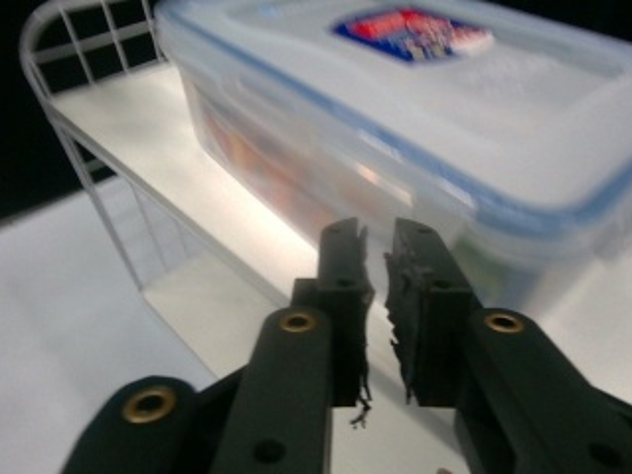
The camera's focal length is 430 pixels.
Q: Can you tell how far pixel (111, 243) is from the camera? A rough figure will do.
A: Its depth is about 18 in.
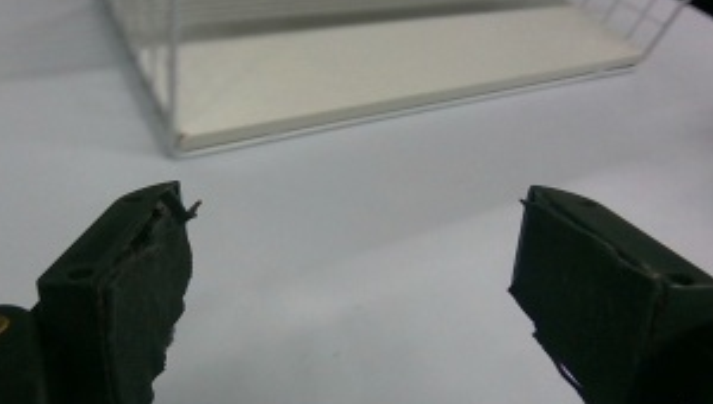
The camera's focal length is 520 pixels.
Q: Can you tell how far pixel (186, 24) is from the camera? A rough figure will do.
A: Its depth is about 12 in.
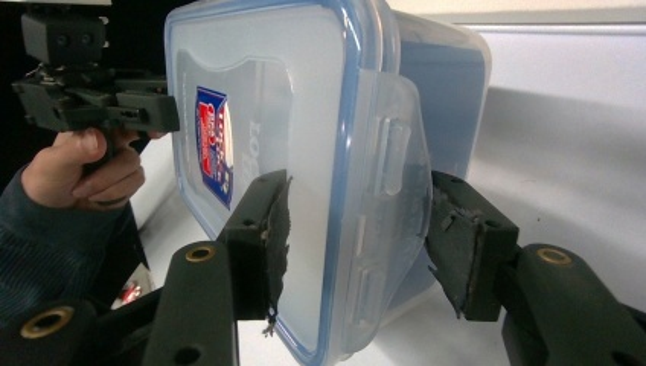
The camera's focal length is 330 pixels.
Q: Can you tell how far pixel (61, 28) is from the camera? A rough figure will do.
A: Its depth is about 9 in.
